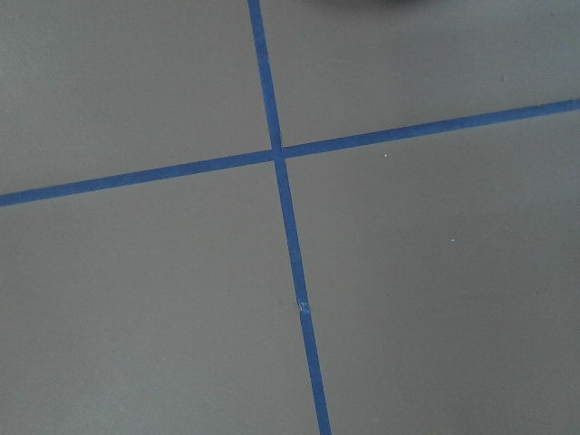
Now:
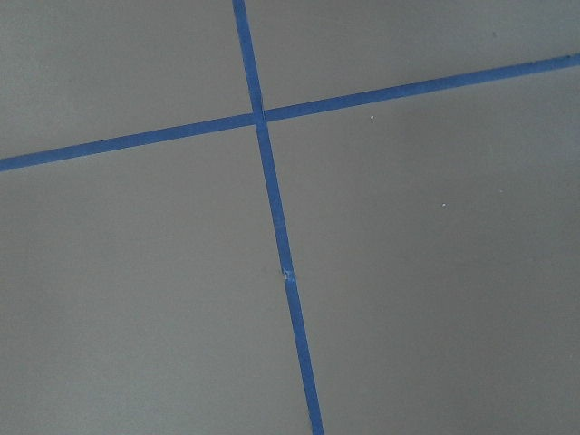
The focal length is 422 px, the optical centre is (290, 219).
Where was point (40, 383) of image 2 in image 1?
[58, 410]
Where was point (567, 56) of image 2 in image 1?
[571, 100]
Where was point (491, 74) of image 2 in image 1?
[499, 116]
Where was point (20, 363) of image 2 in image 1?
[39, 391]
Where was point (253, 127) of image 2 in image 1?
[272, 163]
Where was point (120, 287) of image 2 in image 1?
[139, 317]
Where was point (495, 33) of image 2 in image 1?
[503, 78]
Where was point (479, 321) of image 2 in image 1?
[487, 352]
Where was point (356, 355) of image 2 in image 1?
[368, 385]
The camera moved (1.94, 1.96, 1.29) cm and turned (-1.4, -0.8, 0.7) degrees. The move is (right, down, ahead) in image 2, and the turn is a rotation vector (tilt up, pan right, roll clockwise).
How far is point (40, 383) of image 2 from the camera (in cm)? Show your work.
Same point in image 1: (58, 410)
Lens distortion: small
Without the rotation = (58, 410) rotated by (1.4, 0.8, -0.7) degrees = (70, 399)
Shift in x = 70 − 40 = 30 px
Pixels from centre = 70 − 290 = -220 px
Depth = (focal length × move right − pixels from centre × move ahead) ÷ shift = (422 × 1.94 − (-220) × 1.29) ÷ 30 = (818.68 − (-283.8)) ÷ 30 = 1102.48 ÷ 30 = 36.7 cm
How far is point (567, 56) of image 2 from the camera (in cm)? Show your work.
Same point in image 1: (571, 100)
Lens distortion: small
Without the rotation = (571, 100) rotated by (1.4, 0.8, -0.7) degrees = (580, 84)
Shift in y = 84 − 56 = 28 px
Pixels from centre = 84 − 219 = -135 px
Depth = (focal length × move down − pixels from centre × move ahead) ÷ shift = (422 × 1.96 − (-135) × 1.29) ÷ 28 = (827.12 − (-174.15)) ÷ 28 = 1001.27 ÷ 28 = 35.8 cm
